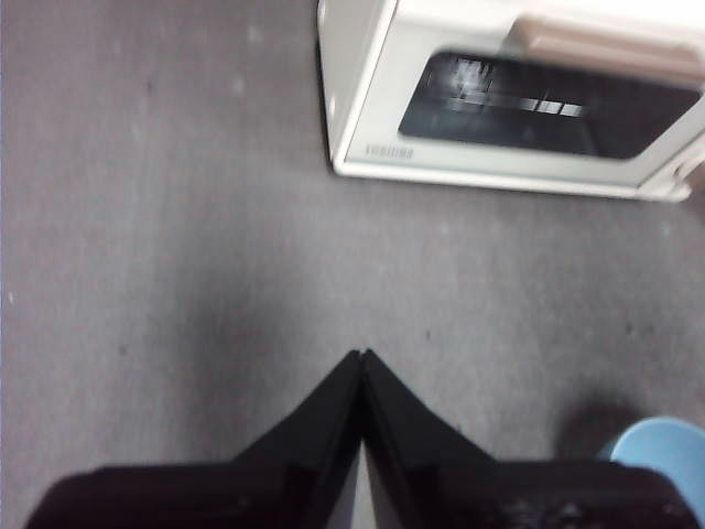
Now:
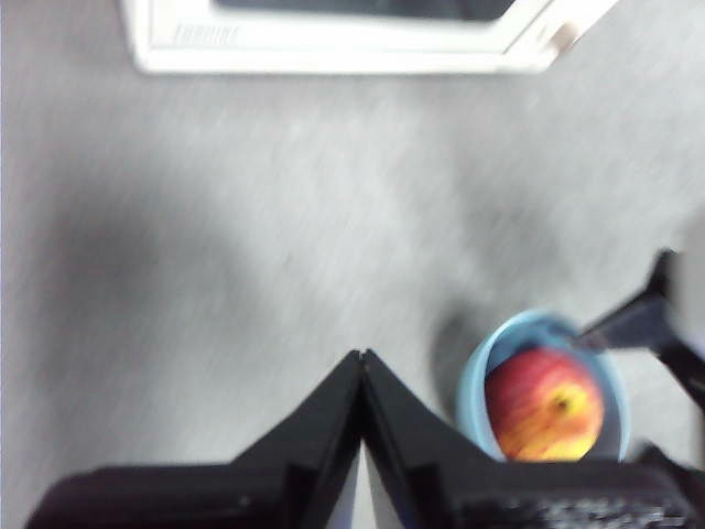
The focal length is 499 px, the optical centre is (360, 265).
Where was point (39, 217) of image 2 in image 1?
[245, 270]
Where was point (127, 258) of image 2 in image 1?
[302, 311]
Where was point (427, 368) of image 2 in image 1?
hidden
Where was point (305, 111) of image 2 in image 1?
[453, 216]
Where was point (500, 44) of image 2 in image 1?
[635, 178]
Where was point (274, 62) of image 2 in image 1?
[435, 174]
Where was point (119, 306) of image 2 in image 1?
[291, 347]
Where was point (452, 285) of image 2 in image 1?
[580, 385]
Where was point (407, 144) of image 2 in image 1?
[541, 252]
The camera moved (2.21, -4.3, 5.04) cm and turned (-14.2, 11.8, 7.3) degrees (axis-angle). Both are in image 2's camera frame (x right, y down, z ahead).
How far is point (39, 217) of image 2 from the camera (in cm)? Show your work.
Match in image 1: (245, 270)
Lens distortion: small
Without the rotation = (245, 270) rotated by (14.2, -11.8, -7.3) degrees = (118, 163)
Disparity in x = 118 − 39 = 79 px
Pixels from centre = 118 − 360 = -242 px
Depth = (focal length × move right − pixels from centre × move ahead) ÷ disparity = (499 × 2.21 − (-242) × 5.04) ÷ 79 = (1102.79 − (-1219.68)) ÷ 79 = 2322.47 ÷ 79 = 29.4 cm
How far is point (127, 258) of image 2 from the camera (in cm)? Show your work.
Match in image 1: (302, 311)
Lens distortion: small
Without the rotation = (302, 311) rotated by (14.2, -11.8, -7.3) degrees = (191, 200)
Disparity in x = 191 − 127 = 64 px
Pixels from centre = 191 − 360 = -169 px
Depth = (focal length × move right − pixels from centre × move ahead) ÷ disparity = (499 × 2.21 − (-169) × 5.04) ÷ 64 = (1102.79 − (-851.76)) ÷ 64 = 1954.55 ÷ 64 = 30.5 cm
